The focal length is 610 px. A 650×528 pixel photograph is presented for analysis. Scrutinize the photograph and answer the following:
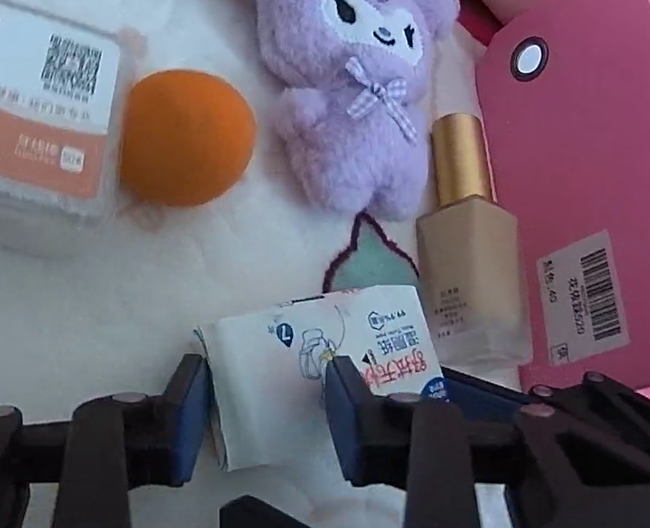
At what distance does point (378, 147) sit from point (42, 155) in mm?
110

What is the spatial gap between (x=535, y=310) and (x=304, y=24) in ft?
0.518

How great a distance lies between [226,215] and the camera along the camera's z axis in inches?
7.45

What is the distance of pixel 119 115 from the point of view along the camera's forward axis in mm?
145

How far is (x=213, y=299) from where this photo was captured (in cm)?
17.7

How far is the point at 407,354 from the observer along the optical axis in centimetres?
17.3

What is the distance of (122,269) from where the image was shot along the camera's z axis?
16.1cm

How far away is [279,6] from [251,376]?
126 millimetres

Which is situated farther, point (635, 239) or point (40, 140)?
point (635, 239)

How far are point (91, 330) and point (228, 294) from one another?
45mm

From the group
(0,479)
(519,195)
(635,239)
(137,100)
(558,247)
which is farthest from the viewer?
(519,195)

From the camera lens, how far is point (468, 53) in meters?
0.315

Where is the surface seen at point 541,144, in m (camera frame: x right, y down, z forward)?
(0.105, -0.056, 0.274)

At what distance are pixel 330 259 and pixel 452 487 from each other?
14.0 cm

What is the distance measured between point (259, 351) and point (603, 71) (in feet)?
0.674

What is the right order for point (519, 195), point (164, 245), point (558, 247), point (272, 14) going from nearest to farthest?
point (164, 245), point (272, 14), point (558, 247), point (519, 195)

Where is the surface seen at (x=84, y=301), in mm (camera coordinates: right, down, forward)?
(-63, 10, 151)

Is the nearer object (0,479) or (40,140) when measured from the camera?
(0,479)

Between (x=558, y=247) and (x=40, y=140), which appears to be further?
(x=558, y=247)

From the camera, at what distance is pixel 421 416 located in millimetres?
99

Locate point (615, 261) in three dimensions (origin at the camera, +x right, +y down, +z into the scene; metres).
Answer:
(0.121, 0.000, 0.230)

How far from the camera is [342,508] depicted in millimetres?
180

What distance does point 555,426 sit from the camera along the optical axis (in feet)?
0.304
